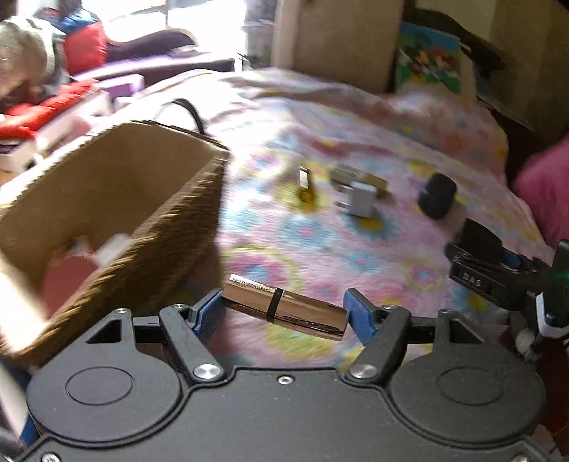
Query: which of the basket seen at <171, 227> and the gold tube seen at <286, 306> does the camera see from farther away
Result: The basket
Query: Need depth of the point at <191, 207> from the camera.
Result: 177 mm
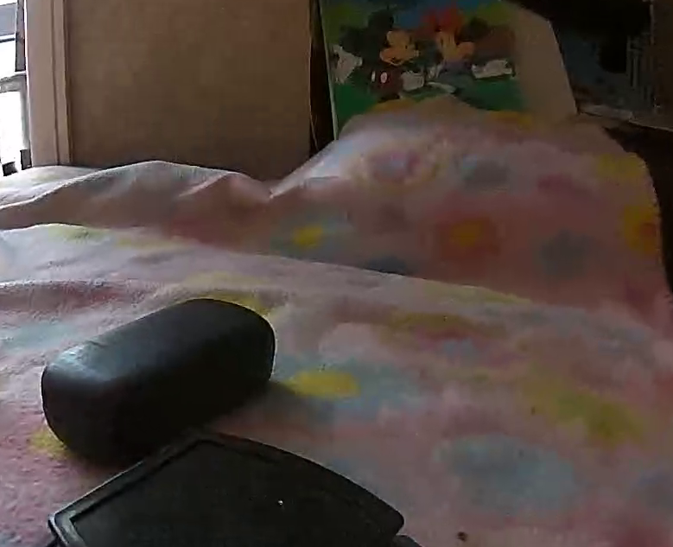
Query: which of the point at <12, 134> and the black case seen at <159, 376> does the camera see from farther away
Result: The point at <12, 134>
Query: Need depth of the point at <81, 165> from the camera.
Result: 846 mm
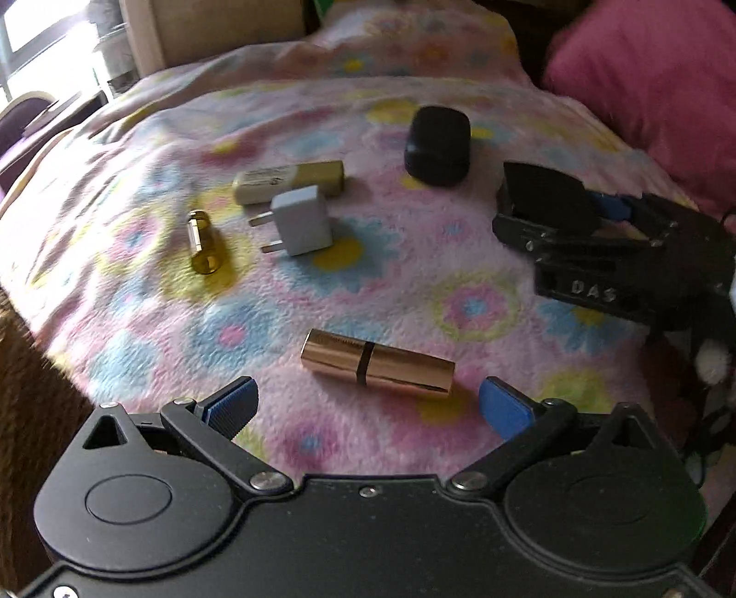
Query: which of the black rounded case seen at <437, 145> and the rose-gold lipstick tube seen at <377, 364> does the camera see from farther away
Result: The black rounded case
Query: Need depth of the point at <157, 153> from the camera.
Result: 276 mm
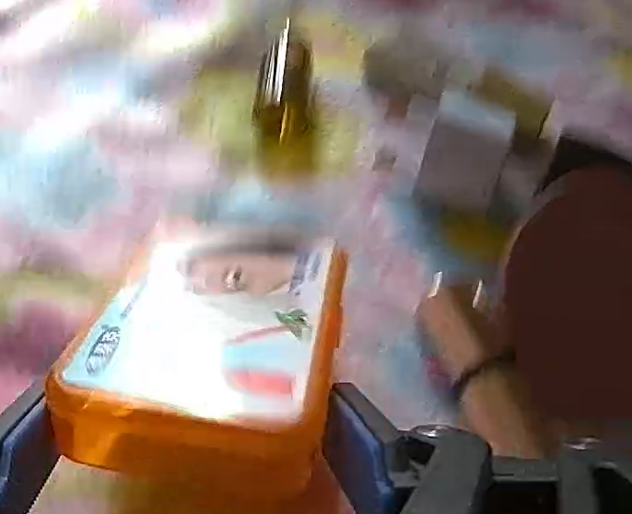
Query: which of the point at <470, 16> and the orange box seen at <201, 356> does the camera see from farther away
Result: The point at <470, 16>
Query: Need depth of the point at <426, 270> from the camera.
Result: 230 mm
